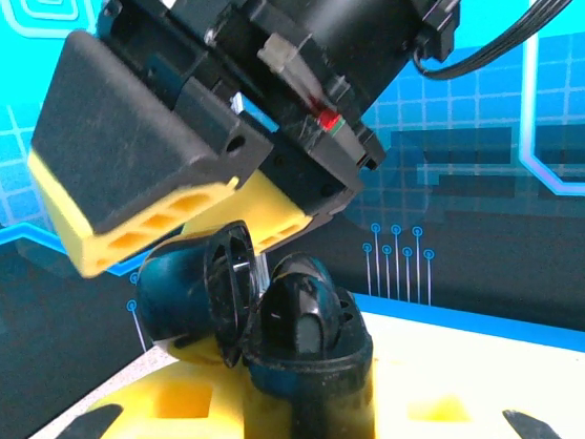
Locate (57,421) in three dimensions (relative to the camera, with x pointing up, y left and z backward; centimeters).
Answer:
(-26.6, 30.9, -54.5)

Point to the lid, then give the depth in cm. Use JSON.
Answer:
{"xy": [194, 293], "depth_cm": 6.0}

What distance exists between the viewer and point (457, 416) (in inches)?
2.51

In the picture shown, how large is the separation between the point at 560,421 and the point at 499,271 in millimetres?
234

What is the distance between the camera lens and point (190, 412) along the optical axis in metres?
0.066

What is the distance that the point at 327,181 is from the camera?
0.553 feet

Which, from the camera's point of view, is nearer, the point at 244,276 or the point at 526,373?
the point at 244,276

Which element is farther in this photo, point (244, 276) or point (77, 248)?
point (77, 248)

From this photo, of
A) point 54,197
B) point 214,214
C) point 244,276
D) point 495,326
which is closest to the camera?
point 244,276

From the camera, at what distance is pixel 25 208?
1.677ft

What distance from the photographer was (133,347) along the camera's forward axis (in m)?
0.654

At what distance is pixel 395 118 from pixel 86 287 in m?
0.519

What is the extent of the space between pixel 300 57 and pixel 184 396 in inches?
3.00

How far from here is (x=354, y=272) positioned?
2.520 feet

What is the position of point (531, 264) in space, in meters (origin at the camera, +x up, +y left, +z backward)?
(-0.066, -0.355, -0.593)

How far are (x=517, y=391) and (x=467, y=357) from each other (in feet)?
0.253

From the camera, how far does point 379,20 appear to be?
11.8 centimetres

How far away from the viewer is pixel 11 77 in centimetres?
48.9
